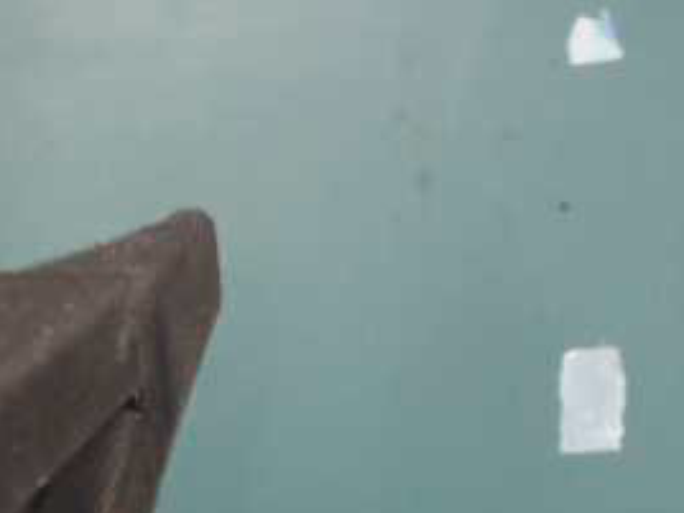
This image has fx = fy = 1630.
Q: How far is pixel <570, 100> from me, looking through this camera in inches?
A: ~11 in
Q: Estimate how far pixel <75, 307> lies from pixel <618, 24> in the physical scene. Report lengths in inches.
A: ~7 in
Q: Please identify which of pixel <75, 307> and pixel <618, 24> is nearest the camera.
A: Pixel <75, 307>
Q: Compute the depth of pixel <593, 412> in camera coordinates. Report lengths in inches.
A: ~10 in
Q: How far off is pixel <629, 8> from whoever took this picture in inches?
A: ~12 in
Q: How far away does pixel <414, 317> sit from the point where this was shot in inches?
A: ~10 in
